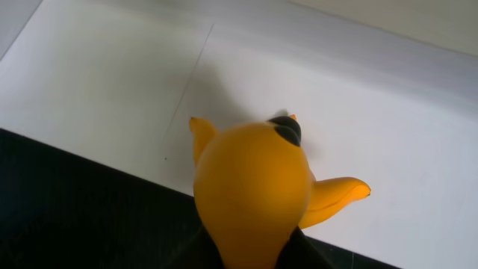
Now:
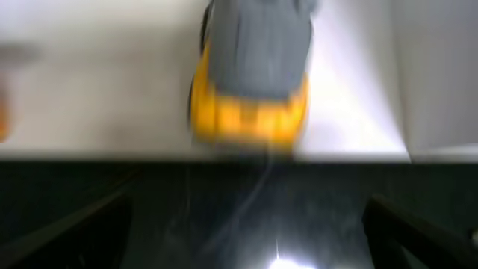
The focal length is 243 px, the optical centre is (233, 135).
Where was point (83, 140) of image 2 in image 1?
[358, 243]
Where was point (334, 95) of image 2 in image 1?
out of view
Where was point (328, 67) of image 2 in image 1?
out of view
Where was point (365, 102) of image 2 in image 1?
out of view
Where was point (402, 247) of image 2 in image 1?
on the gripper
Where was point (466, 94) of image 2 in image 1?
out of view
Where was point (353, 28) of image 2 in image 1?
out of view
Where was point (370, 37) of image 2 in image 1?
out of view
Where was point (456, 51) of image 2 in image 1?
out of view
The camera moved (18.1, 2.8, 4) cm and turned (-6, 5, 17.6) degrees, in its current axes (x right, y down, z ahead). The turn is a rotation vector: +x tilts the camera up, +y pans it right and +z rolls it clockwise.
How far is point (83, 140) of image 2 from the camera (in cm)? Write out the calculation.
Same point in image 1: (358, 243)
Lens distortion: small
With the camera's turn undone = (358, 243) rotated by (6, -5, -17.6) degrees = (350, 174)
Parallax in x = 350 - 83 = 267 px
Pixels from centre = 350 - 233 = 117 px
Depth = (focal length * move right - pixels from centre * move ahead) / parallax = (243 * 18.1 - 117 * 4) / 267 = (4398.3 - 468) / 267 = 3930.3 / 267 = 14.7 cm
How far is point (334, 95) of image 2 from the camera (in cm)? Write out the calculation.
Same point in image 1: out of view, so can't triangulate
Depth: about 15.7 cm
